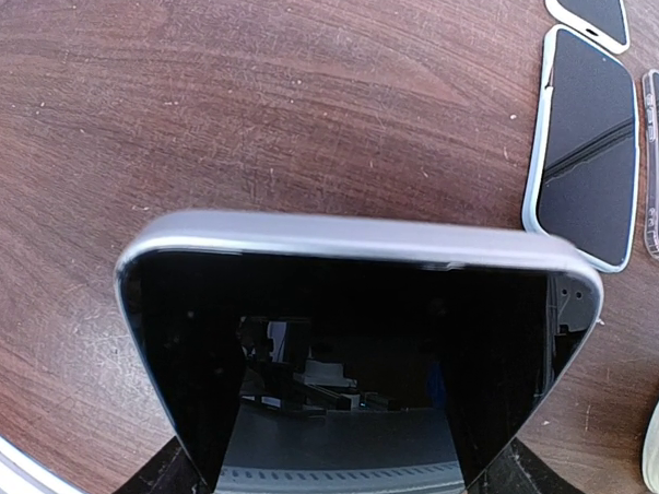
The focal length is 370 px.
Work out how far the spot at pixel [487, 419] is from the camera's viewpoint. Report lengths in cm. 7.1 cm
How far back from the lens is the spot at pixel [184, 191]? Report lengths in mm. 164 mm
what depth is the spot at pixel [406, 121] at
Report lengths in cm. 17.5 cm
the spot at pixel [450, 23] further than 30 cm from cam No
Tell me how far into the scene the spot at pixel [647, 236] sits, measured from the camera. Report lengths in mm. 173 mm
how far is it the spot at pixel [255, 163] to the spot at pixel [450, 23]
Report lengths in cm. 14.4 cm
